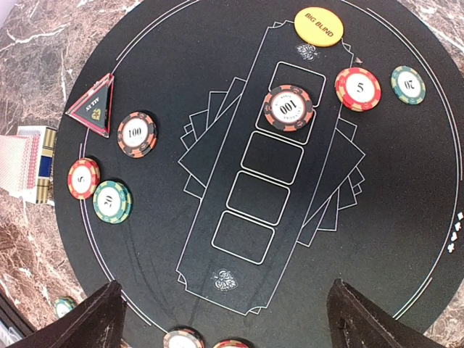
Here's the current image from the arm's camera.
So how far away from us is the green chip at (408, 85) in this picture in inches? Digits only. 7.1
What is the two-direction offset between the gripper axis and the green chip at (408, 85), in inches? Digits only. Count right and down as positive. +6.8, -3.4
